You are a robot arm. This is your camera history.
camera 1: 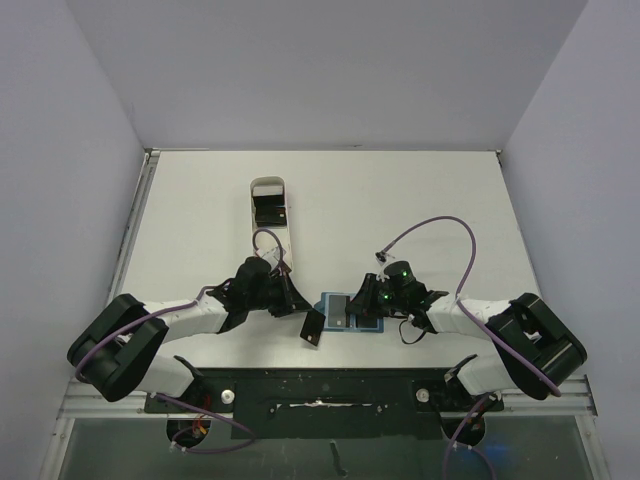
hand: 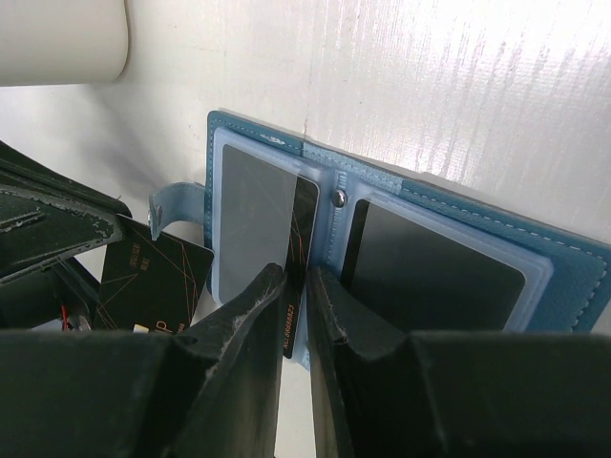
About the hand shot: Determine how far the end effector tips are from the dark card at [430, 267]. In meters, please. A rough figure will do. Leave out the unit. 0.05
